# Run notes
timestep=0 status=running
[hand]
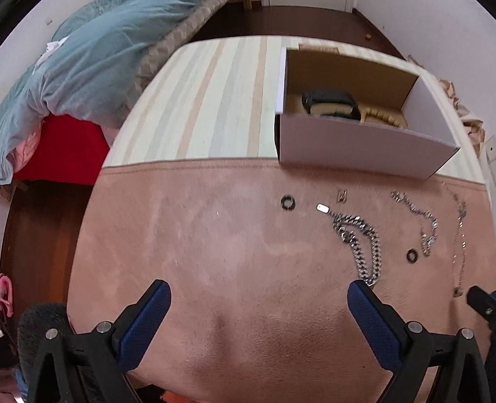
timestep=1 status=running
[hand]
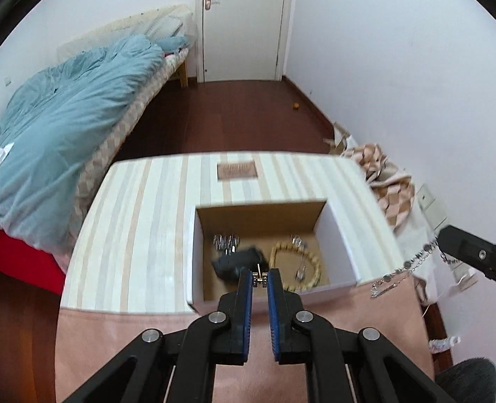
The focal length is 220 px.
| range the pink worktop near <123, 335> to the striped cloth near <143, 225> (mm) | 175 |
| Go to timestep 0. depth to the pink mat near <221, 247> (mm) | 190 |
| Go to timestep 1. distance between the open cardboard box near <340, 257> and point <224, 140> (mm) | 1163 |
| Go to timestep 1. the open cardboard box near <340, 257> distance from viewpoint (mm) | 237 |
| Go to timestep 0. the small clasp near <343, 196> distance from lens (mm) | 194 |
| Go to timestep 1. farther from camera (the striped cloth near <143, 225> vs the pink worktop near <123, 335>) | striped cloth |
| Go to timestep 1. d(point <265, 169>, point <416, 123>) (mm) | 725 |
